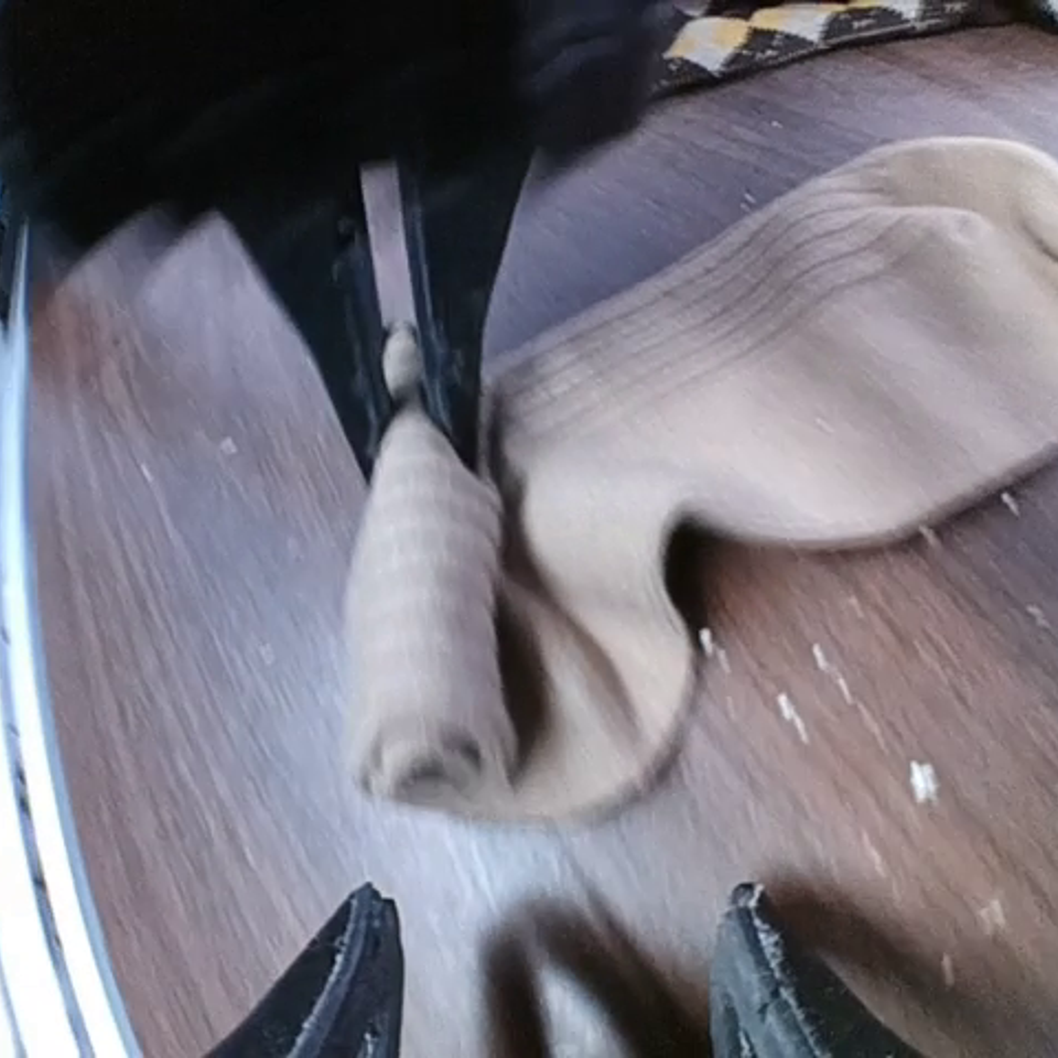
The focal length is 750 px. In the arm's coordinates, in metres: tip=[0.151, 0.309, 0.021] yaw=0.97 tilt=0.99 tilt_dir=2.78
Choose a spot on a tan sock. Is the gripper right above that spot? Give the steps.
Tan sock: pixel (900, 336)
Where the gripper would land: (586, 924)
Error right in the image ≈ 0.067 m
Error up in the image ≈ 0.091 m
Image right, in the arm's axes = (cos(yaw), sin(yaw)) = (cos(0.97), sin(0.97)) = (0.565, 0.825)
Image up, in the arm's axes = (-sin(yaw), cos(yaw)) = (-0.825, 0.565)
Move = error right × image right + error up × image up = 0.067 × (0.565, 0.825) + 0.091 × (-0.825, 0.565) = (-0.037, 0.107) m
Goal = tip + move = (0.151, 0.309) + (-0.037, 0.107) = (0.114, 0.416) m
Distance to move = √((-0.037)² + 0.107²) = 0.113 m
Lined up (within 0.02 m)? 0.113 ≥ 0.02, so no
